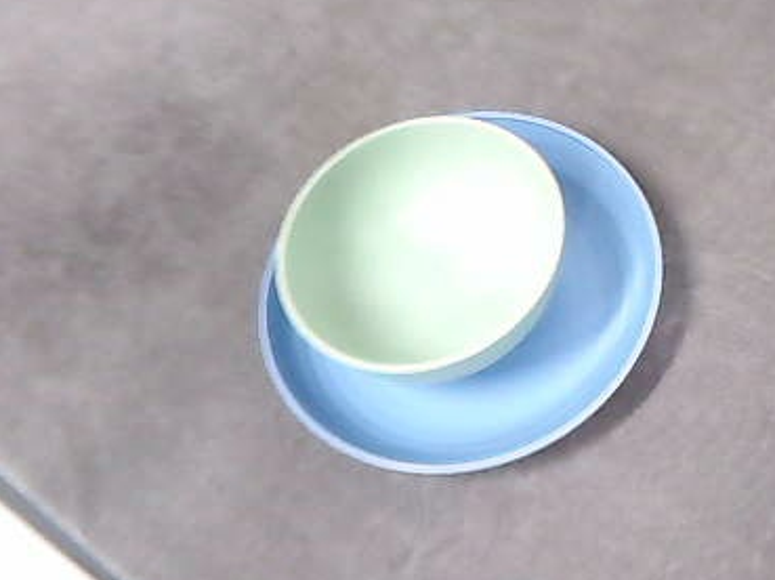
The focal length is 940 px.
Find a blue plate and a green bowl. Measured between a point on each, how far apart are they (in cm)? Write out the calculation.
Blue plate: at (498, 415), depth ≈ 44.6 cm
Green bowl: at (419, 242), depth ≈ 48.1 cm
Difference across the image ≈ 9.5 cm
Depth difference = 48.1 - 44.6 = 3.5 cm
Distance = sqrt(difference across the image^2 + depth difference^2) = sqrt(9.5^2 + 3.5^2) = 10.1 cm
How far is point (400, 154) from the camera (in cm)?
46.4
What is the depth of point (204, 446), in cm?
47.7
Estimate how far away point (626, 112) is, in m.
0.51
